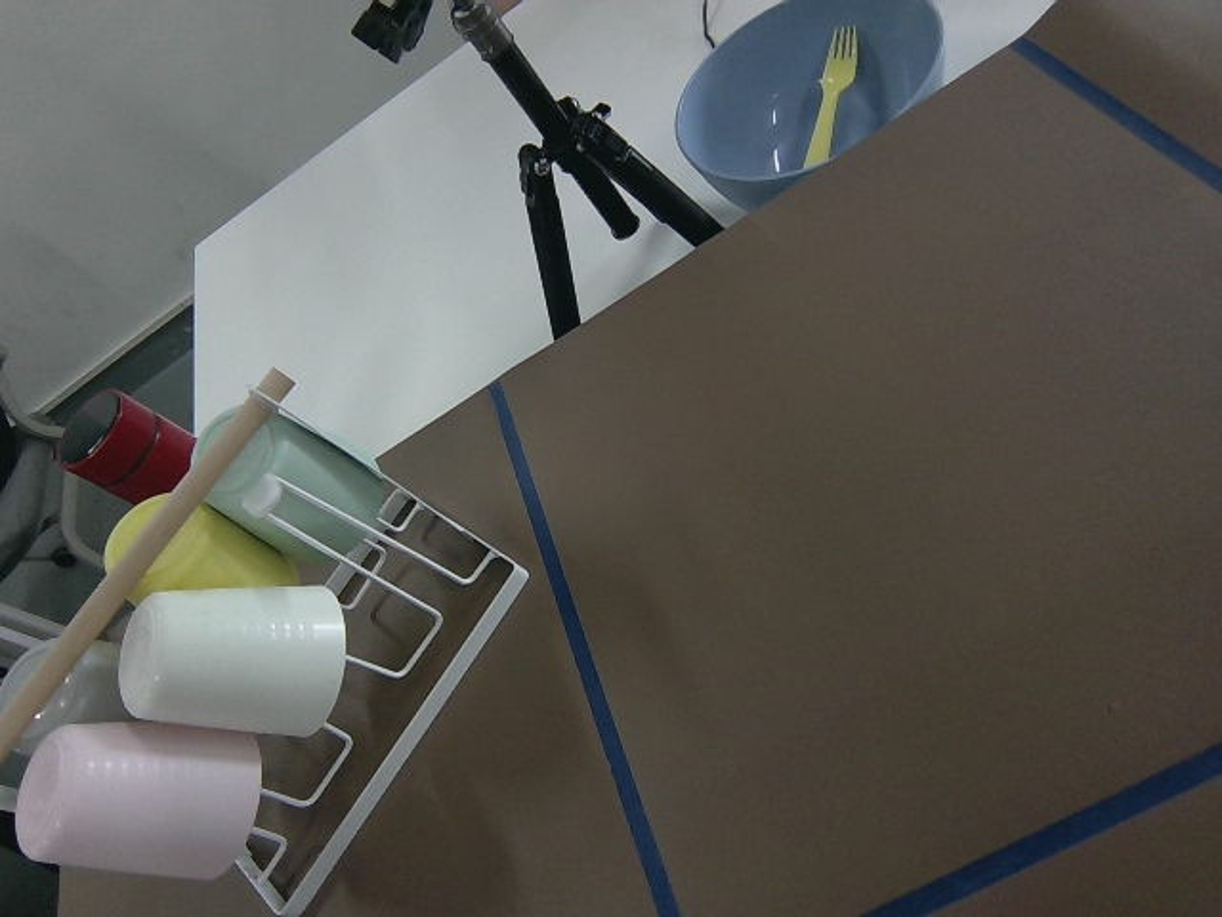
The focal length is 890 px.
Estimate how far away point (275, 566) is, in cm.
46.5
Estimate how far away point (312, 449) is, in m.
0.46
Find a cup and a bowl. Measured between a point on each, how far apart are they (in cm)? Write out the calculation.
Cup: pixel (128, 797), depth ≈ 38.9 cm
Bowl: pixel (749, 104), depth ≈ 69.5 cm
Gap in the image plane ≈ 53.4 cm
Depth gap = 69.5 - 38.9 = 30.6 cm
Distance = √(gap in the image plane² + depth gap²) = √(53.4² + 30.6²) = 61.5 cm
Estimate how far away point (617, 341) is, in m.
0.58
